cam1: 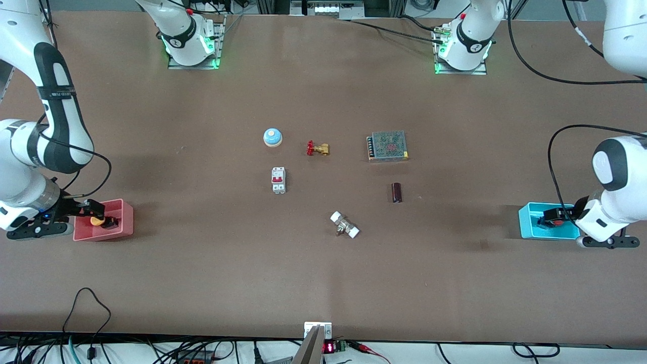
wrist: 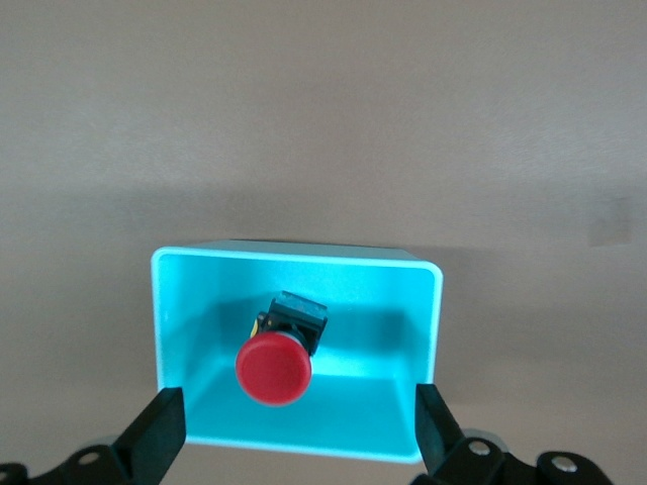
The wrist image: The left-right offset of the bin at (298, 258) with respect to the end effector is 4mm to the left.
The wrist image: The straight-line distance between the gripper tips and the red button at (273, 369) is 36mm.
